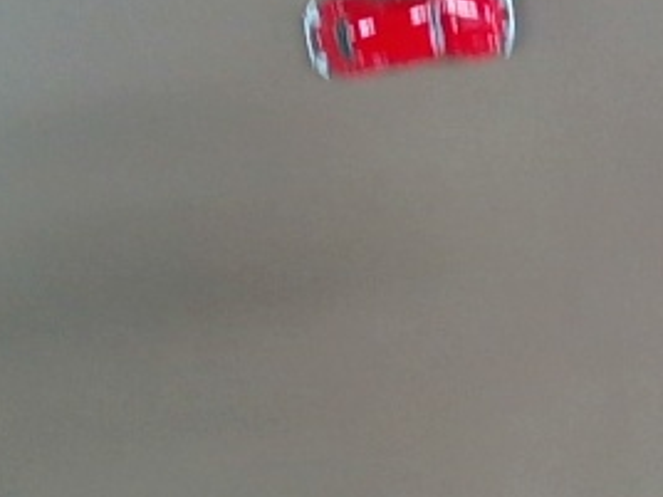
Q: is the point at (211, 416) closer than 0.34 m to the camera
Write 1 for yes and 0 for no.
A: 0
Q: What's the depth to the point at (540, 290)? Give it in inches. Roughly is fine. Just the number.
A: 23
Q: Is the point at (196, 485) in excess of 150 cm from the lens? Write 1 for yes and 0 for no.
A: 0
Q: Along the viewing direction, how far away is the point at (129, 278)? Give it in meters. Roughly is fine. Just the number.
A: 0.62
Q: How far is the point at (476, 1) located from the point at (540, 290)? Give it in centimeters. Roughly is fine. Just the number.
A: 18
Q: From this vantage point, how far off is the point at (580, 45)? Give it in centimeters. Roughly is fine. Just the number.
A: 53
